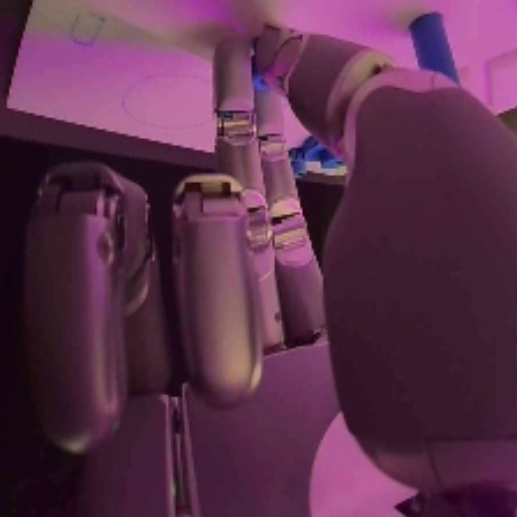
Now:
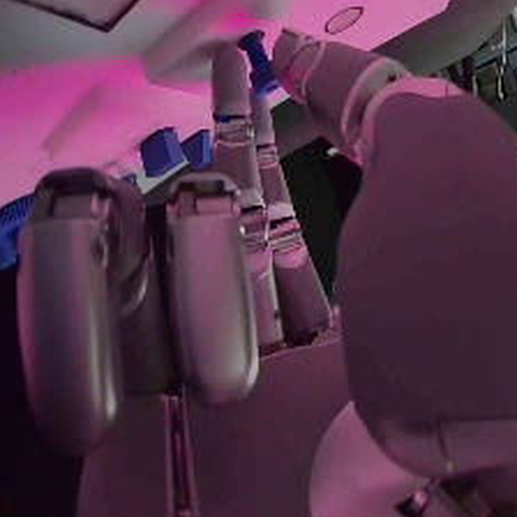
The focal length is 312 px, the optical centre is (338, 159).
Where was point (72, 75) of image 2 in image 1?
[473, 56]
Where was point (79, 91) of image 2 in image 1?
[463, 65]
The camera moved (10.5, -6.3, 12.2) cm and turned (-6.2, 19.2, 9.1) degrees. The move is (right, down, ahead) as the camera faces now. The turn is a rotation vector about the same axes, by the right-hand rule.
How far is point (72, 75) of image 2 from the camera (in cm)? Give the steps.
In image 1: (473, 56)
Lens distortion: too large to triangulate
Depth ~ 8.4 cm
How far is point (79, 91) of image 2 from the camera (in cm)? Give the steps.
In image 1: (463, 65)
Lens distortion: too large to triangulate
Depth ~ 9.4 cm
